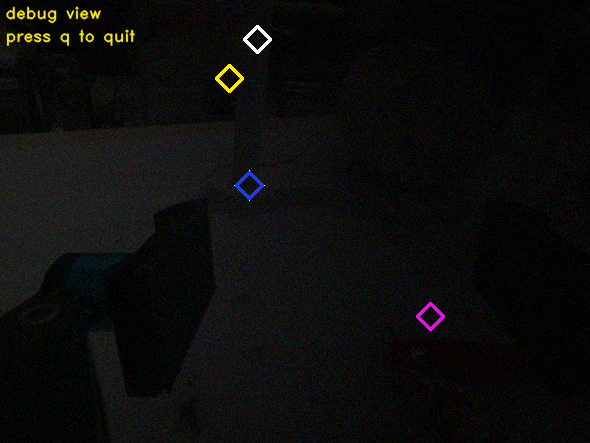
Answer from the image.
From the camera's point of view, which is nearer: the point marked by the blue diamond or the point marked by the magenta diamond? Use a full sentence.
Of the point marked by the blue diamond and the point marked by the magenta diamond, the camera is closer to the point marked by the magenta diamond.

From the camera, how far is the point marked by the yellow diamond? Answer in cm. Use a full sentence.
The camera sees the point marked by the yellow diamond at a depth of 231 centimeters.

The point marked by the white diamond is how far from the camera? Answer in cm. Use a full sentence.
As far as I can tell, the point marked by the white diamond is 24 centimeters from the camera.

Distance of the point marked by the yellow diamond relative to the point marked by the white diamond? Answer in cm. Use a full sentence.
Going straight from the point marked by the white diamond to the point marked by the yellow diamond covers 221 centimeters.

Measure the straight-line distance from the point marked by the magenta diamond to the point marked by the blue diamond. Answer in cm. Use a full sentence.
The straight-line distance between the point marked by the magenta diamond and the point marked by the blue diamond is 16 centimeters.

